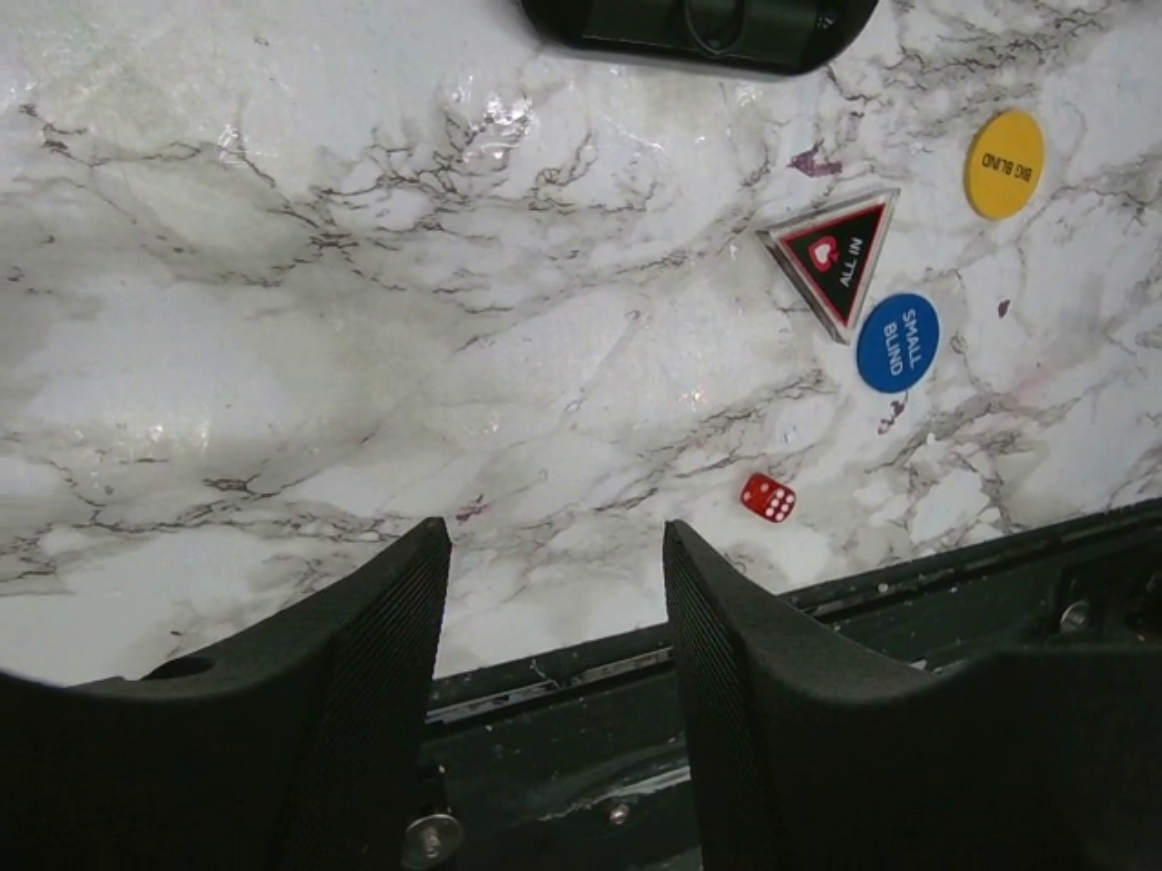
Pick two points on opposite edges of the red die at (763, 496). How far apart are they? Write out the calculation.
Actual span ≈ 2.4 cm
Endpoints: (745, 487), (792, 510)
Span in pixels = sqrt((792 - 745)^2 + (510 - 487)^2) = 52 px
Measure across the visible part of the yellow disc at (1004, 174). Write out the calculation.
Actual span ≈ 4.7 cm
Endpoints: (1004, 113), (1004, 216)
Span in pixels = 216 - 113 = 103 px
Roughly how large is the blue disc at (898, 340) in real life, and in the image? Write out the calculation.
Actual span ≈ 4.8 cm
Endpoints: (898, 296), (898, 392)
Span in pixels = 392 - 296 = 96 px
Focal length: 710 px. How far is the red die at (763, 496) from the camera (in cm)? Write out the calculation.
Distance = focal length * actual span / span in pixels = 710 * 2.4 / 52 = 32.8 cm
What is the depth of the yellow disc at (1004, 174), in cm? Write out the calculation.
Distance = focal length * actual span / span in pixels = 710 * 4.7 / 103 = 32.4 cm
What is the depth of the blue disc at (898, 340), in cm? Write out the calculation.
Distance = focal length * actual span / span in pixels = 710 * 4.8 / 96 = 35.5 cm
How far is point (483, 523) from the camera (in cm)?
29.1
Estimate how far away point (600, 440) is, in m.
0.300
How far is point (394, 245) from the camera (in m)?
0.245
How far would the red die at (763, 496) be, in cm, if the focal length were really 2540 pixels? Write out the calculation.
Distance = focal length * actual span / span in pixels = 2540 * 2.4 / 52 = 117.2 cm
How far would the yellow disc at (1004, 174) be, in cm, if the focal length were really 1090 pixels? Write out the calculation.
Distance = focal length * actual span / span in pixels = 1090 * 4.7 / 103 = 49.7 cm
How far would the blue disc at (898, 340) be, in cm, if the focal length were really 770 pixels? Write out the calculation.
Distance = focal length * actual span / span in pixels = 770 * 4.8 / 96 = 38.5 cm
